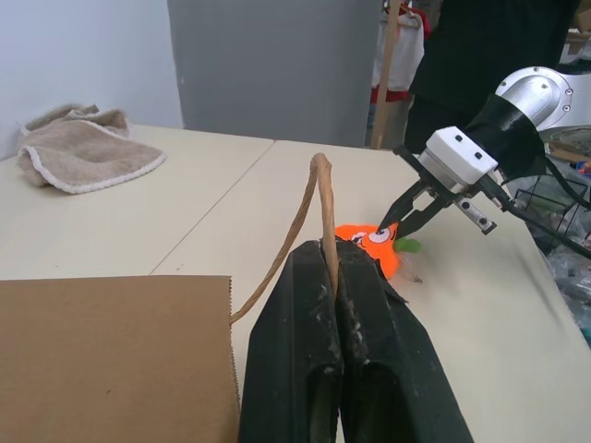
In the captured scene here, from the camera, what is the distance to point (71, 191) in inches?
18.61

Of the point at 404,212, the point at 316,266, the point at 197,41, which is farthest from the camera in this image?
the point at 197,41

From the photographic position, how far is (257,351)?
0.062m

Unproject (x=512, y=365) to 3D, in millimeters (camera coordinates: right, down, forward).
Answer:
(163, 107, 272)

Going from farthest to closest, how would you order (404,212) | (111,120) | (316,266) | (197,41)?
(197,41)
(111,120)
(404,212)
(316,266)

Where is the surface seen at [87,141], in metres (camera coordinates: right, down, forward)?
(-0.321, -0.126, 0.558)

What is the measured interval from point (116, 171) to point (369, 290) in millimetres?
531

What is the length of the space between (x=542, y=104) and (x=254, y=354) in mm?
319

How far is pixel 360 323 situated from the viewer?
6.1cm

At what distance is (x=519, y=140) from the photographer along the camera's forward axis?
29.0 cm

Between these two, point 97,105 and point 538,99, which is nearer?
point 538,99

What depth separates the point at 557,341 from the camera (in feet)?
0.960

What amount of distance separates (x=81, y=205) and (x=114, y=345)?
1.291ft

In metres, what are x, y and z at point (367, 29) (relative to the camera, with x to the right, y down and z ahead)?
(0.174, -0.475, 0.884)

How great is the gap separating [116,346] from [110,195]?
0.406 meters

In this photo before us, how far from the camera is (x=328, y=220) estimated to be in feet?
0.263

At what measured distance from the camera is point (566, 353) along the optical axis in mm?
282

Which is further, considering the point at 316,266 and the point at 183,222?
the point at 183,222

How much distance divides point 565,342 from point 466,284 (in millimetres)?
85

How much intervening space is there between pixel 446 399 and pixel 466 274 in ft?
1.081

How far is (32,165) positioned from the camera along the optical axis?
1.585ft

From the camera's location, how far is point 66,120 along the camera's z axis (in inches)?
23.99

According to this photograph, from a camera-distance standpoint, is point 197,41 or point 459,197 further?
point 197,41
